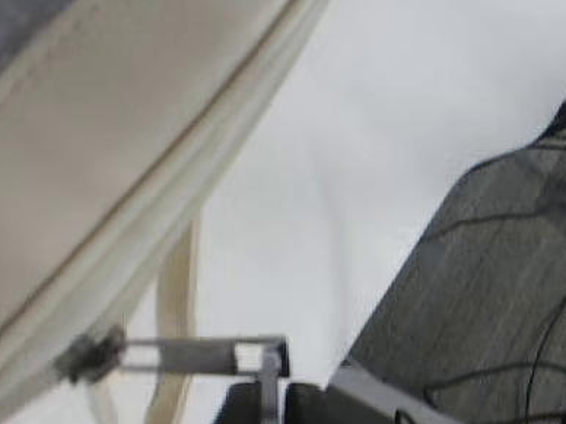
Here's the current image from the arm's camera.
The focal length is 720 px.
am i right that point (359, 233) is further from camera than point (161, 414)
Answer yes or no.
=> yes
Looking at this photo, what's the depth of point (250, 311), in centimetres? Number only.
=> 27.4
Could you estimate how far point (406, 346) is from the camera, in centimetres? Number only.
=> 100.6
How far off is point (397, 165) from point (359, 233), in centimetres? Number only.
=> 3.8
